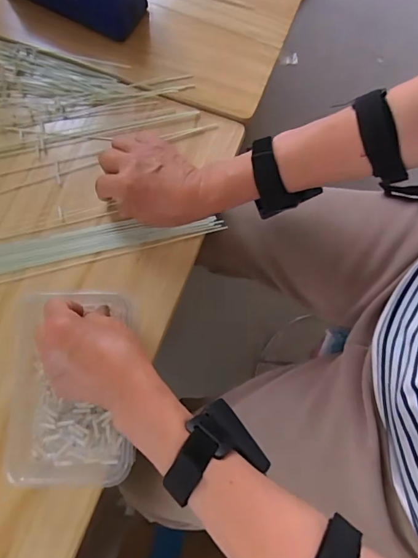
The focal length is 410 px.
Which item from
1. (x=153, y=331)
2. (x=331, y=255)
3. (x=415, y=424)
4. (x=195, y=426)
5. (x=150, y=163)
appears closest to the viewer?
(x=195, y=426)

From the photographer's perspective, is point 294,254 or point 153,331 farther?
point 294,254

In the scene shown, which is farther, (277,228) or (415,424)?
(277,228)

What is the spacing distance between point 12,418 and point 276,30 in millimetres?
564

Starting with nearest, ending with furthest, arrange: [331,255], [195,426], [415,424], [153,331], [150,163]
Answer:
[195,426], [415,424], [150,163], [153,331], [331,255]

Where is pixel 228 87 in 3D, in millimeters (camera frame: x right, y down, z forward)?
(25, -246, 511)

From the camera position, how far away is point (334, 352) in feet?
1.733

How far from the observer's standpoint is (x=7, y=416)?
0.422 m

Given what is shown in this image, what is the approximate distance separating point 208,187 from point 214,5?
0.320 metres

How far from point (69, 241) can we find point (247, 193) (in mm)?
223

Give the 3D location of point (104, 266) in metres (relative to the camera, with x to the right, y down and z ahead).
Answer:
(-0.120, -0.015, 0.463)

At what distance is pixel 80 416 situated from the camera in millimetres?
418

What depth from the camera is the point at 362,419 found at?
0.407 metres

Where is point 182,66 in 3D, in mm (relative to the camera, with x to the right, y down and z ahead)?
(-35, -276, 513)

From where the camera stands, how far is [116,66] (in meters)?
0.502

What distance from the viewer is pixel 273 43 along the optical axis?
1.726 ft

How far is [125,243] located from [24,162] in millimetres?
167

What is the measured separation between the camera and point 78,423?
1.369 feet

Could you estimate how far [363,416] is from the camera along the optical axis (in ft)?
1.337

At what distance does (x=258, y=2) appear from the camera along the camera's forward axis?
536 millimetres

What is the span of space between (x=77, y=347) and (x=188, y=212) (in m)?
0.164

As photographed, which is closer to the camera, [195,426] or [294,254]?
[195,426]

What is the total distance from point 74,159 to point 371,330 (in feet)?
1.297
